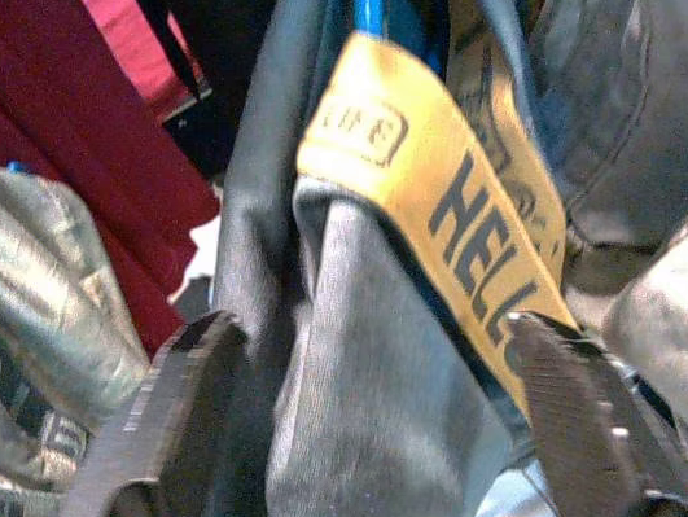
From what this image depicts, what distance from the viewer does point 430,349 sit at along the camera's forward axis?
130 millimetres

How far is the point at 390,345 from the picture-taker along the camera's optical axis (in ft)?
0.382

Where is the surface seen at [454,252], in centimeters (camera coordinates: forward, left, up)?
(12.3, -2.6, 0.2)

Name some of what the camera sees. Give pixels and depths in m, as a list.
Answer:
- yellow strap (468, 236): 0.126 m
- grey jeans (364, 379): 0.111 m

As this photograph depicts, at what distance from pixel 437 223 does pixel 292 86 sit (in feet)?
0.143

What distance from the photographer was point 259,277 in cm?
11.2

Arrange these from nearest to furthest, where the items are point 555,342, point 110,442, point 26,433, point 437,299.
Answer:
1. point 110,442
2. point 555,342
3. point 437,299
4. point 26,433

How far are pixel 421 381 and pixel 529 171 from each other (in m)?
0.073

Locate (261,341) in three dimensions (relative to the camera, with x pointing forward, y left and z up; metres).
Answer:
(0.110, 0.017, -0.017)

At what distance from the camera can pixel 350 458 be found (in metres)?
0.108

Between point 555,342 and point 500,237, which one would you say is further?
point 500,237

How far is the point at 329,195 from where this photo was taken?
4.09 inches

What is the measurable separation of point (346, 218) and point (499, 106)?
0.068 m

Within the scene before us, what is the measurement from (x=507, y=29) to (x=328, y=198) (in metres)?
0.074

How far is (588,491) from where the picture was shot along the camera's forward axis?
0.077 meters

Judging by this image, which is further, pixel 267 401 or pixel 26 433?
pixel 26 433

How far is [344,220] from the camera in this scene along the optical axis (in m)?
0.105

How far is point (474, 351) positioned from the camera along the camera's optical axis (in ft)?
0.479
